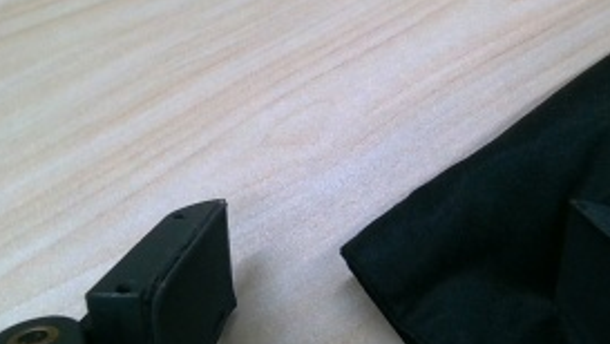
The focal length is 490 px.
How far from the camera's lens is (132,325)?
6.5 centimetres

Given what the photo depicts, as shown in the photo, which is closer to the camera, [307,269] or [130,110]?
[307,269]

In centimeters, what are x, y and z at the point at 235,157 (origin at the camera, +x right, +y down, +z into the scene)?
(-1.7, -0.3, 12.5)

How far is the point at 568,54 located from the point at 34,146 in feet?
0.475

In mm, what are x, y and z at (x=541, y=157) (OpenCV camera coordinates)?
(52, -3, 102)

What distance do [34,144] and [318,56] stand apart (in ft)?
0.254

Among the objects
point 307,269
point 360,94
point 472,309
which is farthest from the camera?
point 360,94

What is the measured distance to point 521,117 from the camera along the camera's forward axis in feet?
0.402

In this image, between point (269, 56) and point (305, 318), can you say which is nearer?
point (305, 318)

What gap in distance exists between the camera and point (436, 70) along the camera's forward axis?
13.2cm

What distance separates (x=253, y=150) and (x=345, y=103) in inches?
1.07

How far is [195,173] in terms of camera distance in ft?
0.407

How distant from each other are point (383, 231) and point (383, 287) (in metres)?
0.013

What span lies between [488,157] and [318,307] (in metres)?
0.054

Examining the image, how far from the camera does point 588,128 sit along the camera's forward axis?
11.1cm

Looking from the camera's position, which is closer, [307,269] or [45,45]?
[307,269]

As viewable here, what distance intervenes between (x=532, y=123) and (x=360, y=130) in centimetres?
4.4

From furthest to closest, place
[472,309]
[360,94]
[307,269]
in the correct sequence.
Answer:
[360,94]
[307,269]
[472,309]

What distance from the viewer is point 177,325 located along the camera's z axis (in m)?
0.071

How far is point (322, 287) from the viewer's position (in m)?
0.107

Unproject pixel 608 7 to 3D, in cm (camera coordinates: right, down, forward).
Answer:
(8.9, -4.8, 13.7)

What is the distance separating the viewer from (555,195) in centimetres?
9.5

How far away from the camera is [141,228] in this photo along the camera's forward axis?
118 millimetres
